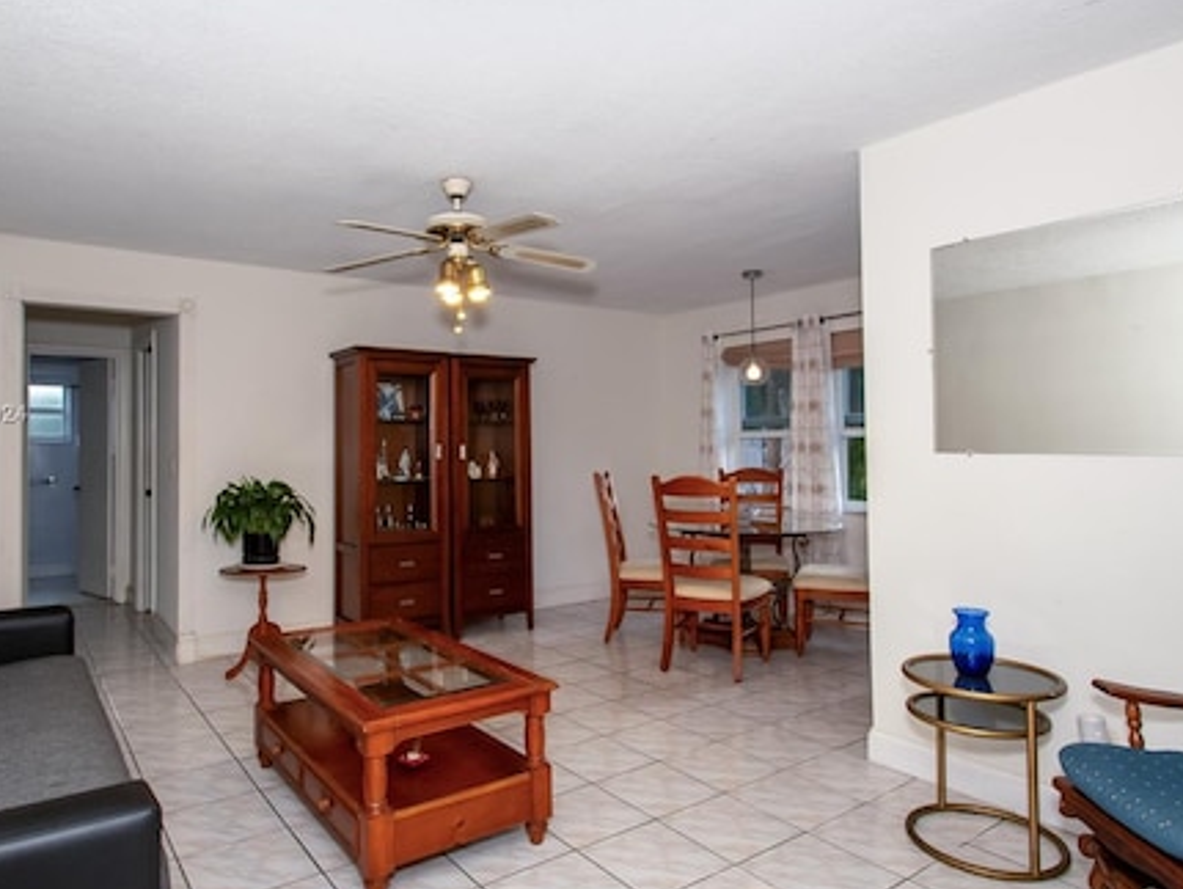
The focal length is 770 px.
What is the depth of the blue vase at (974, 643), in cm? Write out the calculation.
Edge pixels: (971, 606), (971, 681)
True size ≈ 22.5 cm
Size in the image = 681 − 606 = 75 px
Distance = focal length × true size / size in the image = 770 × 22.5 / 75 = 231.0 cm
